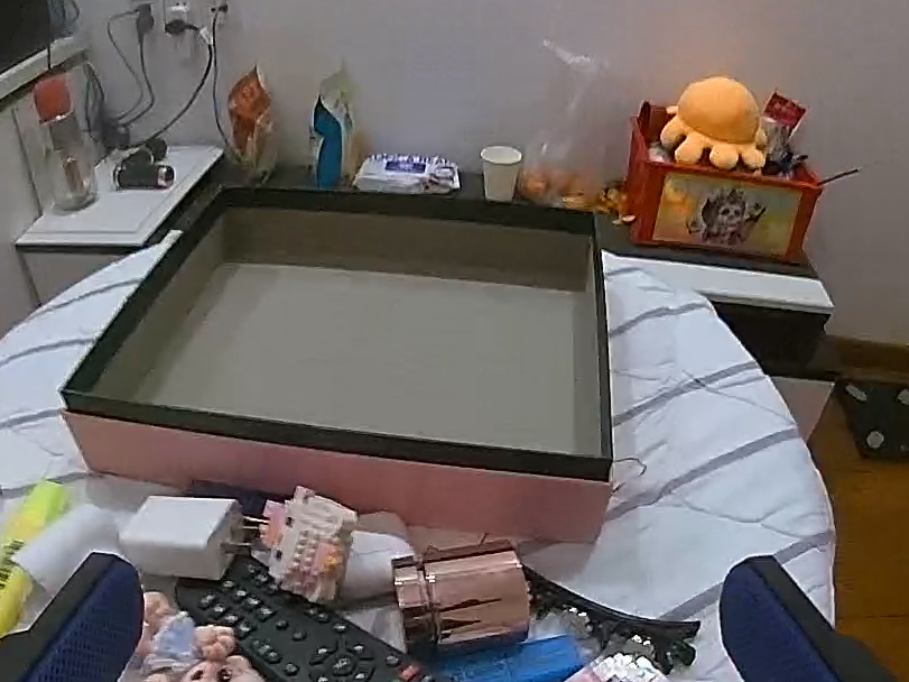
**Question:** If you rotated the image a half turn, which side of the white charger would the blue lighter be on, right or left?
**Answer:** left

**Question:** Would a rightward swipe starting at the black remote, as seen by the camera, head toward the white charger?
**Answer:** no

